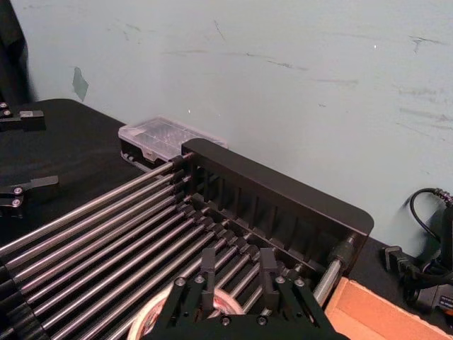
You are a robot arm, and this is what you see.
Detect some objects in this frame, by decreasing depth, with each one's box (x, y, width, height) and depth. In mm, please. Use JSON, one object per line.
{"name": "clear plastic storage box", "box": [118, 116, 109, 47], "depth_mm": 422}
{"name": "black metal roller rack", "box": [0, 140, 373, 200], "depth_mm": 270}
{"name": "orange cardboard box", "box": [326, 278, 127, 62], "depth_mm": 248}

